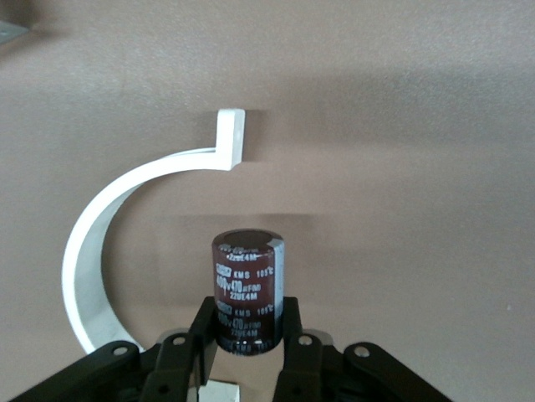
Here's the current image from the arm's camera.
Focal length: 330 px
- Suppose the curved white plastic clip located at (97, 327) got nudged directly away from the capacitor. Would it move to the left or right in the image?
= left
- Which way would a fan aimed from the capacitor at the curved white plastic clip push the air, left or right as seen by the camera?
= left
- Rejecting the object shown higher in the frame, which of the capacitor or the curved white plastic clip would be chosen?
= the curved white plastic clip
- Suppose a laser rangefinder on the camera measures both. Which reflection returns later, the capacitor or the curved white plastic clip?
= the curved white plastic clip
